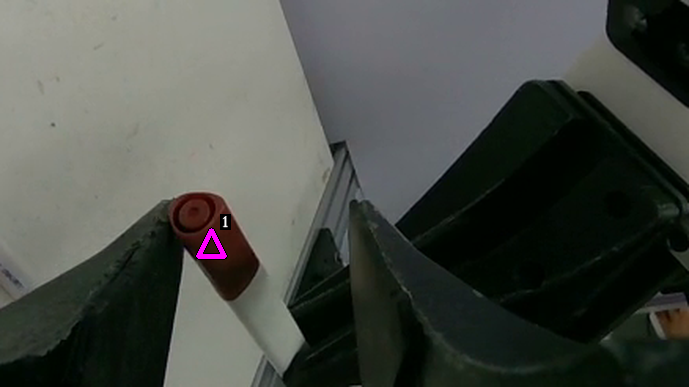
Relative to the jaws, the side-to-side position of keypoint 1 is 1.3 cm to the left.
